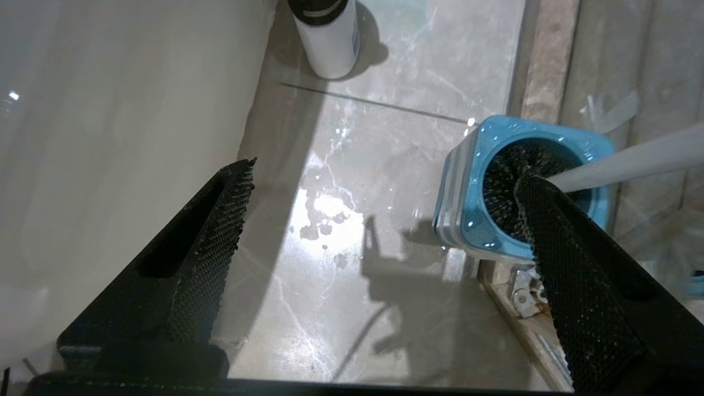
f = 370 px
| the wet floor tile @ x=348, y=265 depth value (centimetres) | 45.5 |
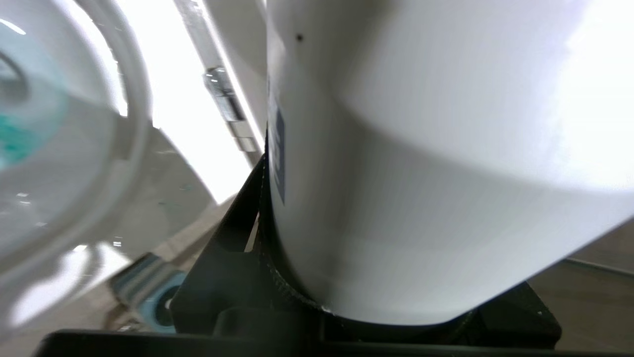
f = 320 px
| pixel x=14, y=158 depth value (centimetres) | 35.8 |
